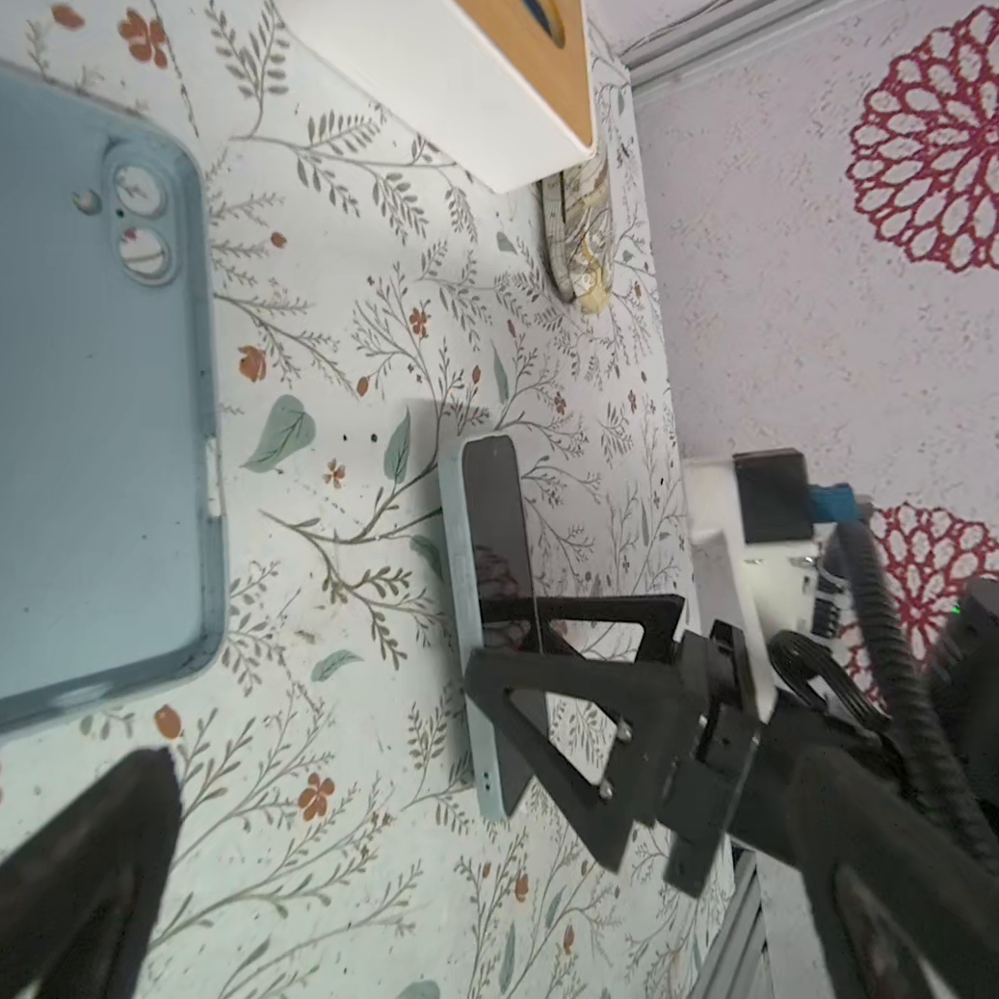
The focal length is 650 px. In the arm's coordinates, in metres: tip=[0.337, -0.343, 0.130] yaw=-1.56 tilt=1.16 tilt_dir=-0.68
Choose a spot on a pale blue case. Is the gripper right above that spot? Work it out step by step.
Pale blue case: at (54, 567)
Spot straight below the gripper: (85, 726)
Offset right in the picture ~ -0.014 m
Offset up in the picture ~ 0.035 m
Picture right, in the arm's axes = (cos(yaw), sin(yaw)) = (cos(-1.56), sin(-1.56)) = (0.011, -1.000)
Picture up, in the arm's axes = (-sin(yaw), cos(yaw)) = (1.000, 0.011)
Move = offset right * picture right + offset up * picture up = -0.014 * (0.011, -1.000) + 0.035 * (1.000, 0.011) = (0.035, 0.014) m
Target = tip + move = (0.337, -0.343) + (0.035, 0.014) = (0.372, -0.329) m
Length of the move = sqrt(0.035**2 + 0.014**2) = 0.038 m
Lined up (within 0.02 m)? 0.038 >= 0.02, so no
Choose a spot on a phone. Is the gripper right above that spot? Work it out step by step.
Phone: at (478, 475)
Spot straight below the gripper: (85, 726)
Offset right in the picture ~ 0.139 m
Offset up in the picture ~ 0.085 m
Picture right, in the arm's axes = (cos(yaw), sin(yaw)) = (cos(-1.56), sin(-1.56)) = (0.011, -1.000)
Picture up, in the arm's axes = (-sin(yaw), cos(yaw)) = (1.000, 0.011)
Move = offset right * picture right + offset up * picture up = 0.139 * (0.011, -1.000) + 0.085 * (1.000, 0.011) = (0.087, -0.138) m
Target = tip + move = (0.337, -0.343) + (0.087, -0.138) = (0.424, -0.481) m
Length of the move = sqrt(0.087**2 + (-0.138)**2) = 0.163 m
Lined up (within 0.02 m)? 0.163 >= 0.02, so no
